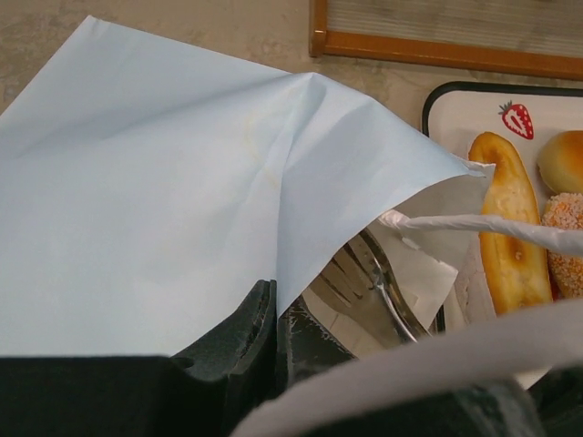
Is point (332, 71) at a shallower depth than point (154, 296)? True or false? false
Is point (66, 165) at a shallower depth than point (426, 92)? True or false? true
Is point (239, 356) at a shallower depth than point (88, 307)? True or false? true
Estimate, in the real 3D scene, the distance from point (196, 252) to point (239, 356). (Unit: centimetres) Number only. 19.1
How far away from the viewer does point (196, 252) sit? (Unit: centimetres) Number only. 26.0
